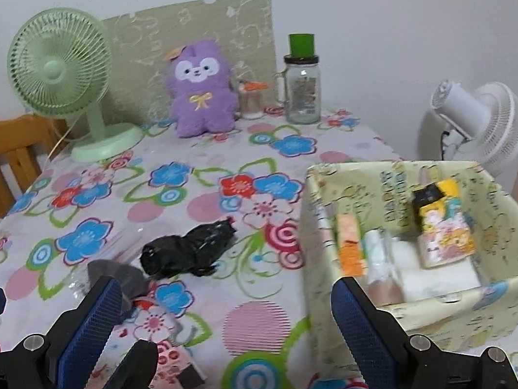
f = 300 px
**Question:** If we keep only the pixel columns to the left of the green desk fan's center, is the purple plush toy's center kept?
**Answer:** no

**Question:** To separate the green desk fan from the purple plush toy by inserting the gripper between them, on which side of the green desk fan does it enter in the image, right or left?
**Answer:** right

